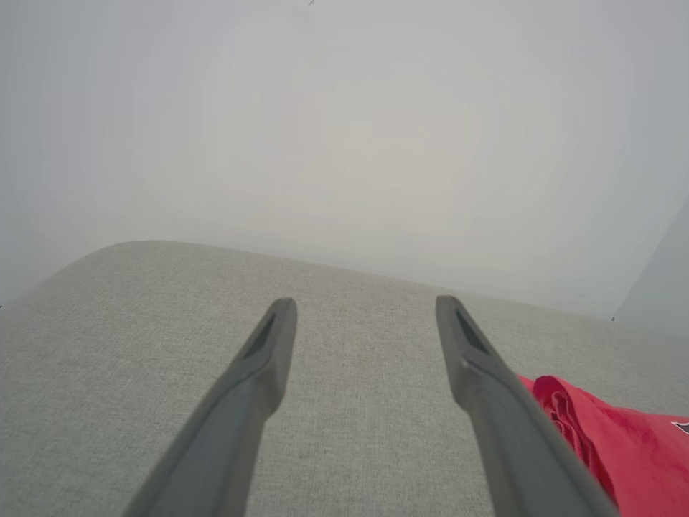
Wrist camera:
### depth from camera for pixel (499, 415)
68 millimeters

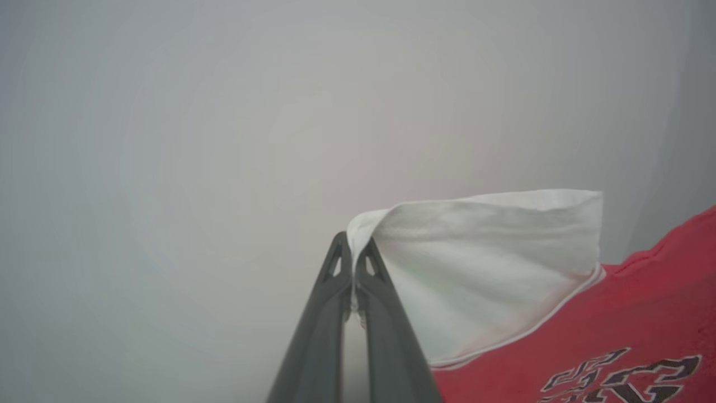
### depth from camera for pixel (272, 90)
318 millimeters

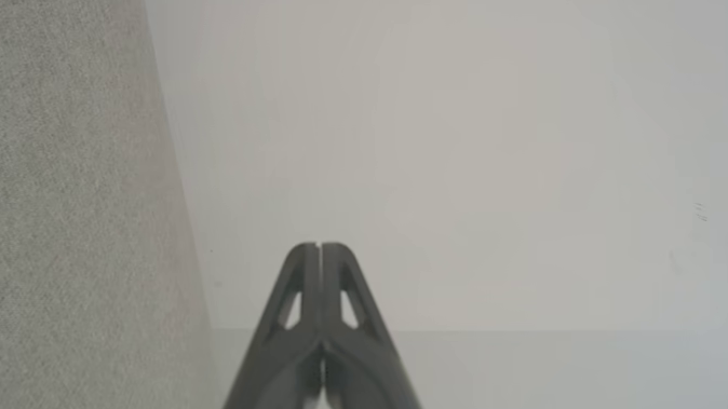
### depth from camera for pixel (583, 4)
512 millimeters

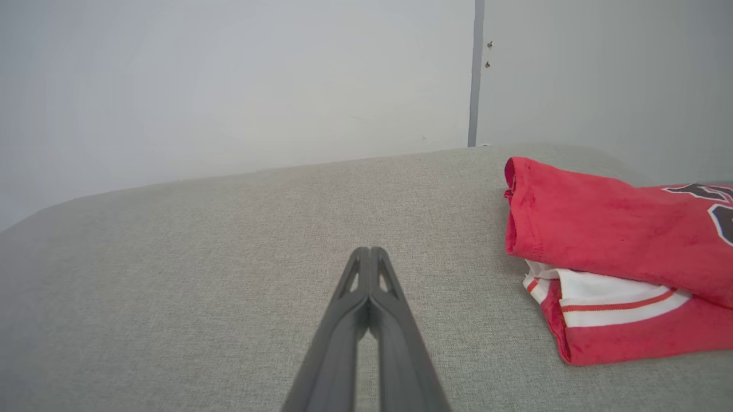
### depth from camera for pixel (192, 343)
211 millimeters

